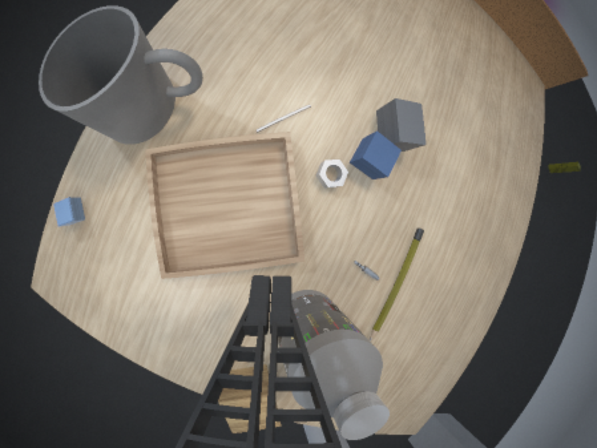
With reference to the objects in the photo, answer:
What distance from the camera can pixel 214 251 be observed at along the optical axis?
0.23 m

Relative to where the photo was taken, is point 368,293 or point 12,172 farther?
point 12,172

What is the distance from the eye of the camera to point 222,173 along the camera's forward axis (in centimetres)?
23.1

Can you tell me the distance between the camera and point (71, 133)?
2.839 feet

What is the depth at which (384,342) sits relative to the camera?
287 millimetres

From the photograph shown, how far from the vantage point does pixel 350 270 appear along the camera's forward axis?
10.58 inches

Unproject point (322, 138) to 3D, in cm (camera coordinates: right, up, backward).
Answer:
(2.5, 8.5, -25.2)

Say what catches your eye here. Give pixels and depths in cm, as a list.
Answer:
- tray [225,205]: 23.4 cm
- block [375,156]: 23.1 cm
- nut [337,168]: 25.0 cm
- mug [96,63]: 15.1 cm
- pencil [398,282]: 27.5 cm
- plug [367,270]: 26.5 cm

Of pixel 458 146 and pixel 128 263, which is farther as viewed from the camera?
pixel 458 146

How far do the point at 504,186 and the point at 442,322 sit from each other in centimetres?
22.9

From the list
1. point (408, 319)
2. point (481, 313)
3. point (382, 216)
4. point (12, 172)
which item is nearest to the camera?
point (382, 216)

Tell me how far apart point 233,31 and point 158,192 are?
0.625 feet

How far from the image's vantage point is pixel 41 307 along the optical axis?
875mm

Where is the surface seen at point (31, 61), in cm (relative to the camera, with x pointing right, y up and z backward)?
(-158.3, 95.6, -72.1)

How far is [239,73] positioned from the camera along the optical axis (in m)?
0.23

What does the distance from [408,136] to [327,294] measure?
7.06 inches

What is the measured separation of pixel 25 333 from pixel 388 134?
1977mm

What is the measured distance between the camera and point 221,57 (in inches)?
8.78
